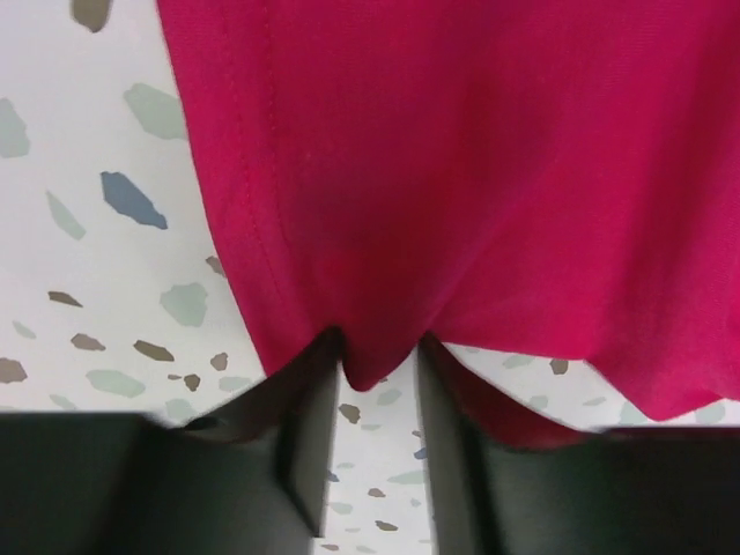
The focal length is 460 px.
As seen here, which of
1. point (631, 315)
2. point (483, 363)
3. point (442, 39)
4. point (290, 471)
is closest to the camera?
point (290, 471)

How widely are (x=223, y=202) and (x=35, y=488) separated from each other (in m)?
0.094

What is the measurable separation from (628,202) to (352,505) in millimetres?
193

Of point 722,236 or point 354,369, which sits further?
point 354,369

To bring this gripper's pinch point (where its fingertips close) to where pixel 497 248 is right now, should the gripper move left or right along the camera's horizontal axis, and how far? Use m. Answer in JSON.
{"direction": "right", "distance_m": 0.034}

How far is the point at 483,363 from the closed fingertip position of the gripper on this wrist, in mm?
40

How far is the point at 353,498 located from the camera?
0.226 m

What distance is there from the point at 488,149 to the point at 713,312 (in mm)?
81

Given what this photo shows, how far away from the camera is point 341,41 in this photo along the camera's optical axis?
92 millimetres

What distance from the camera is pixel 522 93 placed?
3.82 inches

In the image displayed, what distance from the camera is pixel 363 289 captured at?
0.130 metres

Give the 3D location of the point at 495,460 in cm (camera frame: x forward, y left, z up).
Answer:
(4.6, -1.2, -1.8)

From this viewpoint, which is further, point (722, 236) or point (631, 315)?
point (631, 315)

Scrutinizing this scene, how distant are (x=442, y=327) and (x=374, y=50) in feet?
0.266

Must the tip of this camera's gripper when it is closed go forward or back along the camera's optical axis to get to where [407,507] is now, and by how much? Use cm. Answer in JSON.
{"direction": "forward", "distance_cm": 8.1}

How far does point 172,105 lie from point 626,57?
0.326 ft

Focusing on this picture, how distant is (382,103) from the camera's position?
0.327 feet

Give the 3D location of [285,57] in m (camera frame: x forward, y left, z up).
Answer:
(0.095, 0.020, 0.048)

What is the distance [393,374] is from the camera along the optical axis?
0.164m

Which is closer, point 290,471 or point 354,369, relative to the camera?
point 290,471

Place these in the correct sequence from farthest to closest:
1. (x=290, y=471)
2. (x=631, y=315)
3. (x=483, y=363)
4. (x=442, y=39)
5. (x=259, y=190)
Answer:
(x=483, y=363) > (x=631, y=315) > (x=259, y=190) > (x=442, y=39) > (x=290, y=471)

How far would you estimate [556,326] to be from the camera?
14.1cm

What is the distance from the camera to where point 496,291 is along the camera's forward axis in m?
0.132

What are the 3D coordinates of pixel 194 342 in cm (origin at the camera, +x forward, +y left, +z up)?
(15.6, 6.3, -2.0)

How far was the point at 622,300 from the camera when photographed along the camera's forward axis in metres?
0.133

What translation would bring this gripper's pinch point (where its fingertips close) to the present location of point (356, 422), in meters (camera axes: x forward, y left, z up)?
(0.034, 0.008, -0.038)

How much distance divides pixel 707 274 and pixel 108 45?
0.154m
